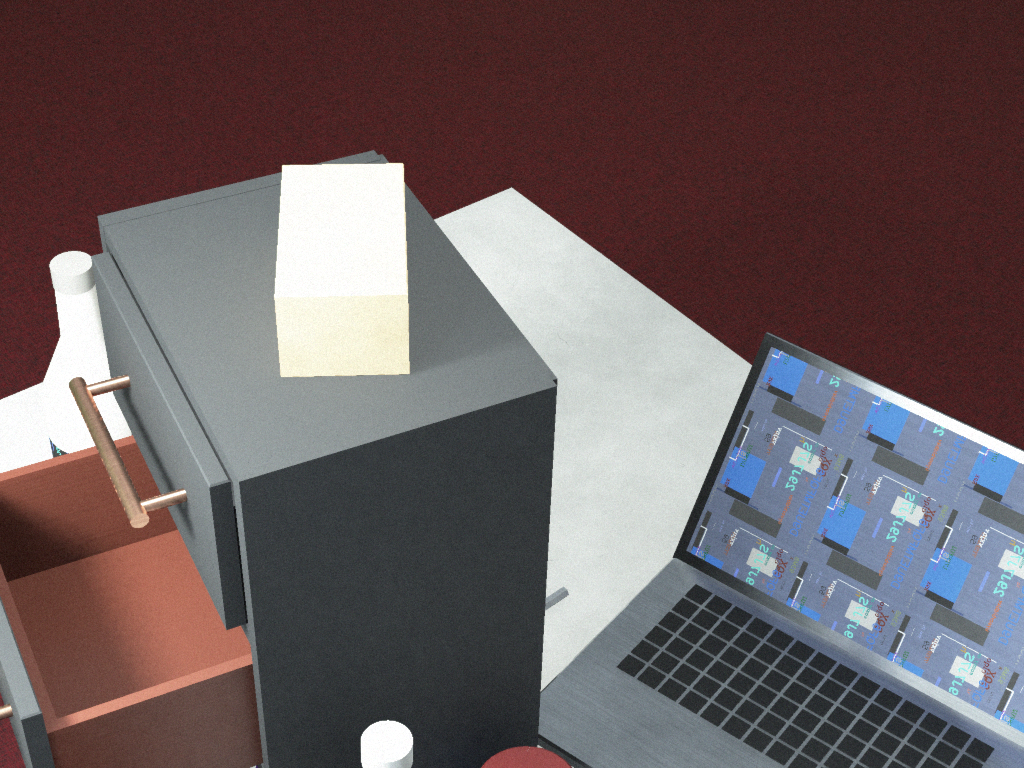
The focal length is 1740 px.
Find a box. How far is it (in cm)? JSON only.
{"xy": [342, 271], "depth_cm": 96.3}
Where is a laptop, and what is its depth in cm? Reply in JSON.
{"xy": [820, 596], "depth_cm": 136.6}
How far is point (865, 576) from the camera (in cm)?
134.8
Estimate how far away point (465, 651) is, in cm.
109.1
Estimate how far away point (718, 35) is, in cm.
353.0
